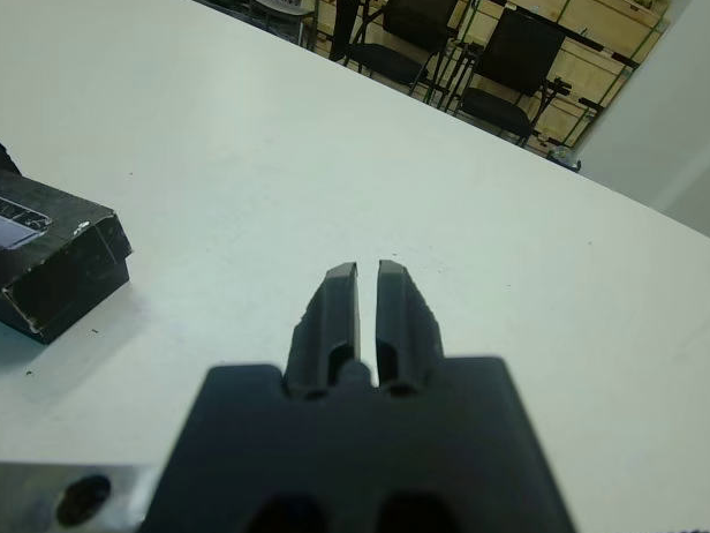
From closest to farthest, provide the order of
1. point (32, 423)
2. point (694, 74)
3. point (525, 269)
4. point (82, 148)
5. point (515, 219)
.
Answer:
point (32, 423)
point (82, 148)
point (525, 269)
point (515, 219)
point (694, 74)

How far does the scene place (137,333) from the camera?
0.171 meters

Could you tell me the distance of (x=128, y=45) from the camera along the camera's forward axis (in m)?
0.400

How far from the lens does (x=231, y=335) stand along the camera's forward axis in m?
0.185

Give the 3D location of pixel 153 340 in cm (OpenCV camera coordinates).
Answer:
(-10.0, 3.7, 17.1)

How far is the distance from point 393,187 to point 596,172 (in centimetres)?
253.8

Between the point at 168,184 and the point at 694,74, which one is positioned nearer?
the point at 168,184

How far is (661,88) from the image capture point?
1.914m

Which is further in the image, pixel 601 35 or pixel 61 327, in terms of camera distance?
pixel 601 35

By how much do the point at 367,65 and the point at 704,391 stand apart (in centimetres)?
229.1

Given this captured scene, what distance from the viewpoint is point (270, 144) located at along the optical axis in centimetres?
33.9

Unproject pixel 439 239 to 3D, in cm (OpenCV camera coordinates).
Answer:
(7.8, -2.5, 31.2)

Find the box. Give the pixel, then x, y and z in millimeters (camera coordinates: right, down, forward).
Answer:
[60, 276], at (-127, 4, 149)

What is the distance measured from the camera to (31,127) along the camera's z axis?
0.257m

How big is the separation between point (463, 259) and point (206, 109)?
0.289 metres

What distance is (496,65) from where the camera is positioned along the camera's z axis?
2.191 meters

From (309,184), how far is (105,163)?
0.492ft

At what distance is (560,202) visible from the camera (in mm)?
467
